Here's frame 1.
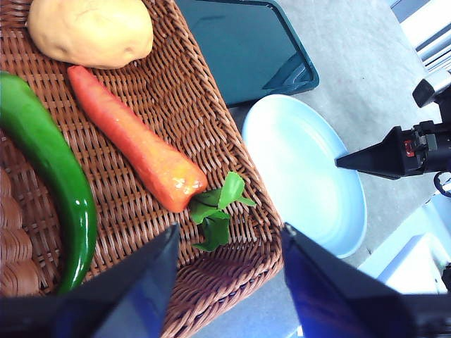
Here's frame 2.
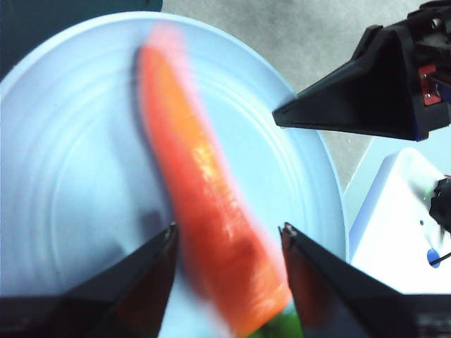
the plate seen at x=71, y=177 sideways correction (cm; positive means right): -7.9
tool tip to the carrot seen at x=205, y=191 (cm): 4.8
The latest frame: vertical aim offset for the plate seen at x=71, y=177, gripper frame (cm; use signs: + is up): 1.2
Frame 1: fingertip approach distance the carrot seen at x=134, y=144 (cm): 13.2
